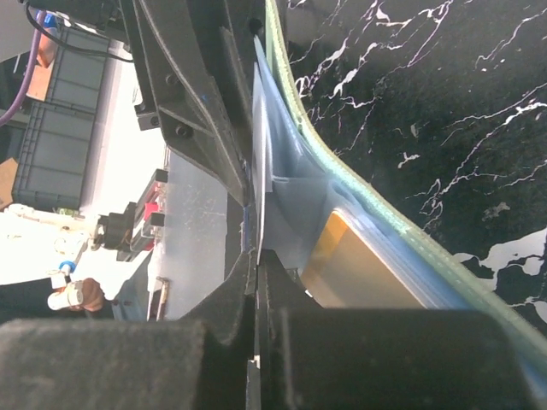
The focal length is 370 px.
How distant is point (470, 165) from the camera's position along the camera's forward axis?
18.9 cm

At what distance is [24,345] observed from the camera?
0.031 metres

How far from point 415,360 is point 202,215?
21.86 inches

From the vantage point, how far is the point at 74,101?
2325 mm

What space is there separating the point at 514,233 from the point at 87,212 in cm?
230.4

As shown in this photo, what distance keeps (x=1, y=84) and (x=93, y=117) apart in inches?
25.31

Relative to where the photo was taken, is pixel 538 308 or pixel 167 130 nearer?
pixel 538 308

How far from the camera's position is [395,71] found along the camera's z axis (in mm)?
250

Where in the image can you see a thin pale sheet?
[277, 184]

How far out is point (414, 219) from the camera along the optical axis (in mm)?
215

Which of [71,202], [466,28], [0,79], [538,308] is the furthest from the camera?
[0,79]

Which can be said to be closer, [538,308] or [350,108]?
[538,308]

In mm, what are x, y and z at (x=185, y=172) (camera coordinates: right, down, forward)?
(-175, -63, 729)

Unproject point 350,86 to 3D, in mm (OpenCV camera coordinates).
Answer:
(60, -92, 290)

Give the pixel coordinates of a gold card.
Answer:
(354, 269)

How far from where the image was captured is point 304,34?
374 millimetres

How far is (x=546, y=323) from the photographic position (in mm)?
148

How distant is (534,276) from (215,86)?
0.159m

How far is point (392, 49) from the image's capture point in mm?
255
